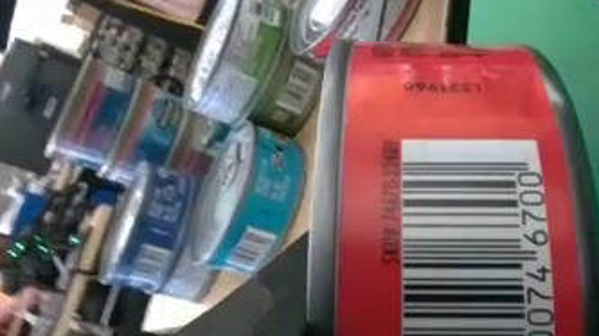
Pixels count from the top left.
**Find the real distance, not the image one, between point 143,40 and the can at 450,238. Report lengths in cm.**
about 498.8 cm

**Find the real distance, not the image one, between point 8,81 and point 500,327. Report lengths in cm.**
about 343.8 cm

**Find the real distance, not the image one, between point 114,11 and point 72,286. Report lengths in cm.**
about 243.8 cm

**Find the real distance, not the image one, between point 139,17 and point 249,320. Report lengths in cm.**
about 482.0 cm

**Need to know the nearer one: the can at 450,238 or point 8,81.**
the can at 450,238

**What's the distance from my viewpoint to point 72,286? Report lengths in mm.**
about 2886 mm

